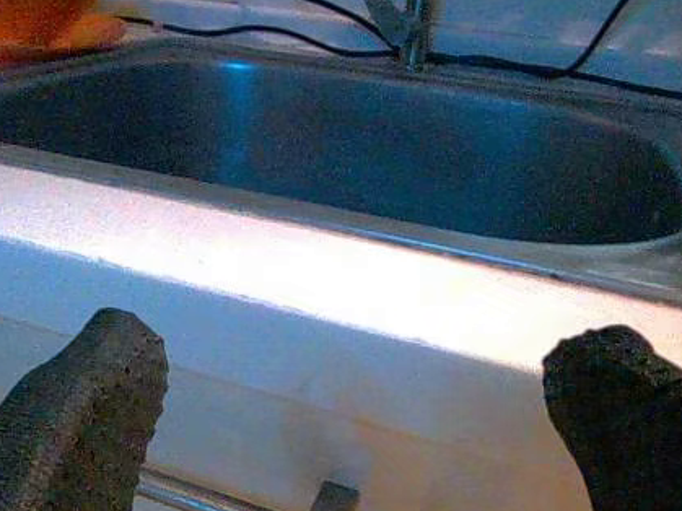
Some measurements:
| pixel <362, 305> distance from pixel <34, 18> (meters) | 0.48 |
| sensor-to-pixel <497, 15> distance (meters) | 0.66 |
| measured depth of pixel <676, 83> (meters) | 0.62 |
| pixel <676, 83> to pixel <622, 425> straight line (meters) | 0.63 |
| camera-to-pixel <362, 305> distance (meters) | 0.21 |
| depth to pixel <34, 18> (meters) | 0.55 |
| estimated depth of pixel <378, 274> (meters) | 0.23 |
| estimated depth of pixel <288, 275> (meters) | 0.23 |
